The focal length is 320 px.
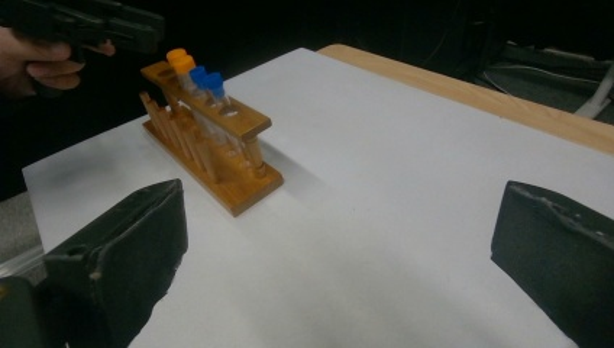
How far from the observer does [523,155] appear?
345 mm

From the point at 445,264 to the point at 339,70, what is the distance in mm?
387

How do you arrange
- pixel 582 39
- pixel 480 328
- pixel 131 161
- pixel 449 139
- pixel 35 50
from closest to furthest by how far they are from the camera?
pixel 480 328 < pixel 35 50 < pixel 449 139 < pixel 131 161 < pixel 582 39

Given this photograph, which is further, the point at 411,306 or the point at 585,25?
the point at 585,25

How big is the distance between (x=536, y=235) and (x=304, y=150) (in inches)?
12.91

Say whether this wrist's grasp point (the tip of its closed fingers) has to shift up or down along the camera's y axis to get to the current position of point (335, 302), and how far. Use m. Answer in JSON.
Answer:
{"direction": "down", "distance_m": 0.092}

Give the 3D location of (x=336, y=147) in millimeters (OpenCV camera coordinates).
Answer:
(38, -34, 390)

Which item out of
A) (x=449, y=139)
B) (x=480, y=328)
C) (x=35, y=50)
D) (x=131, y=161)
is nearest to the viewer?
(x=480, y=328)

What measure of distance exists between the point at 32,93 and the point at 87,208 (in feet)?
0.46

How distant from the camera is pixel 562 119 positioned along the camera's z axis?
41.5cm

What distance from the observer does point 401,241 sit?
282 millimetres

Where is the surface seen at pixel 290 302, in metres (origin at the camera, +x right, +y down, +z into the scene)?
(-0.012, 0.102, 0.251)

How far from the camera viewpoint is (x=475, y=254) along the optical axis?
10.42 inches

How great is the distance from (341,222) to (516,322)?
154mm

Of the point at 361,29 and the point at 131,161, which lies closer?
the point at 131,161

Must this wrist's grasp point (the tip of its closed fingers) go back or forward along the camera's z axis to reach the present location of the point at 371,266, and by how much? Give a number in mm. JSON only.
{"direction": "forward", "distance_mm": 155}

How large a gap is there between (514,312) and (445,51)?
148.6 centimetres

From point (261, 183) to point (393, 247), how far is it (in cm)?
14.8

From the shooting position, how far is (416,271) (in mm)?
259

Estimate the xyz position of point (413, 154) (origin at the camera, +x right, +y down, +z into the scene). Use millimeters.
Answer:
(125, -24, 366)

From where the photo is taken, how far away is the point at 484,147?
363mm

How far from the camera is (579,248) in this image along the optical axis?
0.209 feet

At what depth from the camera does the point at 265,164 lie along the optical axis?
35.7 cm

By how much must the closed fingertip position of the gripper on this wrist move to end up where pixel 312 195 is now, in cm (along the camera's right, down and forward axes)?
(-0.3, 1.3, 22.3)

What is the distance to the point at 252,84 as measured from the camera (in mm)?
541

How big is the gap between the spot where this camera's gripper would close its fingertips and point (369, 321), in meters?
0.16

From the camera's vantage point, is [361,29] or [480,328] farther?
[361,29]
